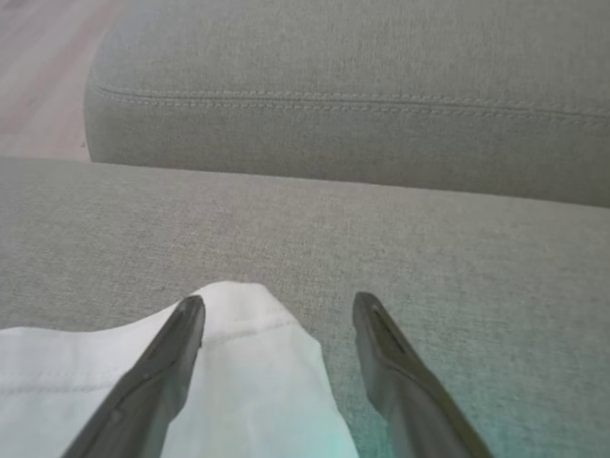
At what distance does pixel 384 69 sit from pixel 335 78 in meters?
0.033

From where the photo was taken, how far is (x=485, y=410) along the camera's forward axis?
104 mm

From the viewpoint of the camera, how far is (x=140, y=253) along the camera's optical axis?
150 millimetres

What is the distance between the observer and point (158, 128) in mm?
292

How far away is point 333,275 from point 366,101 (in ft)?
0.549

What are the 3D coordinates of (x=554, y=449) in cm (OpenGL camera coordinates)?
(6.8, -5.9, -9.7)

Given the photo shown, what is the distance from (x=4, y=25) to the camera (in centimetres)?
116.1

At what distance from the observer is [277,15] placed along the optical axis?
0.973 feet

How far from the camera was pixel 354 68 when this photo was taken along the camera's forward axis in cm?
27.1

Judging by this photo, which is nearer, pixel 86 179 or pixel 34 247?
pixel 34 247

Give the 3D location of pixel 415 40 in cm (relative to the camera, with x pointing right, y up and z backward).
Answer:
(7.4, 12.7, -27.4)

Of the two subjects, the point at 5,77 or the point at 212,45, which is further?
the point at 5,77

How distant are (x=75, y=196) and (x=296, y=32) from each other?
19.5cm

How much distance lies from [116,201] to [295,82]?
0.155m

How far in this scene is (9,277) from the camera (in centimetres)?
13.8

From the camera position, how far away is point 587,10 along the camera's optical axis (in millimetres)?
281

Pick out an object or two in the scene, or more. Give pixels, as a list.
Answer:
- white sleeve (257, 426)

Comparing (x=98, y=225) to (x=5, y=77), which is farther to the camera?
(x=5, y=77)
